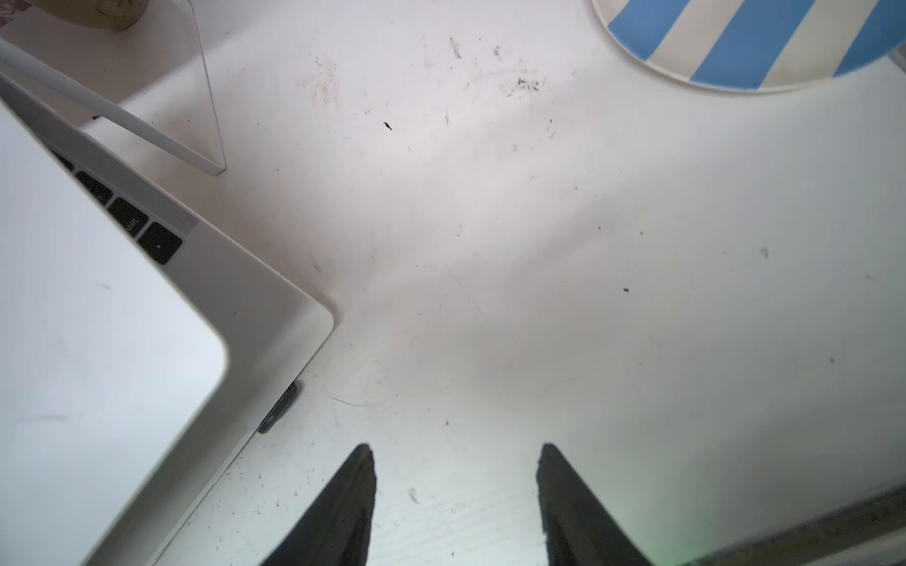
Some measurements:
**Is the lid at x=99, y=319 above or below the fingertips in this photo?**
In the photo, the lid at x=99, y=319 is above the fingertips.

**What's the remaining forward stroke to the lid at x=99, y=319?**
Around 2.9cm forward.

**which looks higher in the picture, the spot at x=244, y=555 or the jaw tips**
In the picture, the jaw tips appear higher than the spot at x=244, y=555.

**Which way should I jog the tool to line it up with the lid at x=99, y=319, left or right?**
Looks like left.

